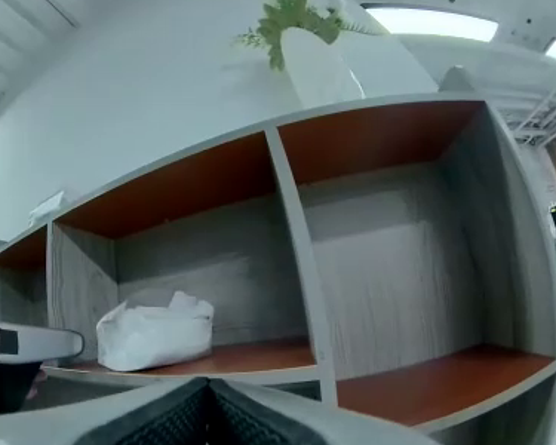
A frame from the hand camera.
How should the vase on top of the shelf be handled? Grip it gently around its body and keep it upright so it doesn't tip or hurt the leaves.
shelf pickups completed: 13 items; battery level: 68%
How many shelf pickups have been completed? 13 items have been picked up so far.
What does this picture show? A gripper is in front of a grey wooden shelf unit with reddish-brown surfaces inside, with a crumpled white bundle in one compartment and a white vase of green leaves on top.
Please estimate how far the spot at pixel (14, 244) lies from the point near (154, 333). 31.0cm
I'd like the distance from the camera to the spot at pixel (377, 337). 25.4cm
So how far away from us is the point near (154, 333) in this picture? 16.6cm
